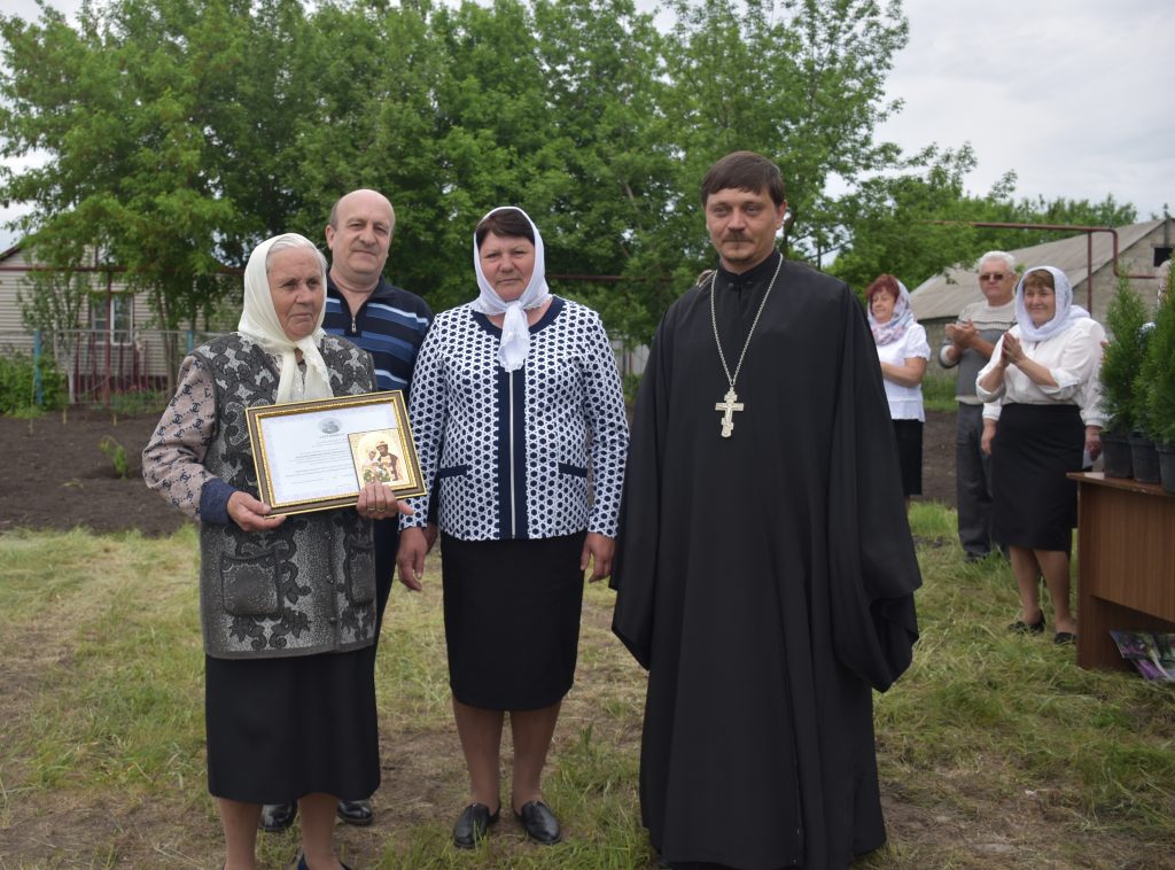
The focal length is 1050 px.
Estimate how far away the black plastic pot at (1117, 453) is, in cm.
476.6
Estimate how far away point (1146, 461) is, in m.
4.527
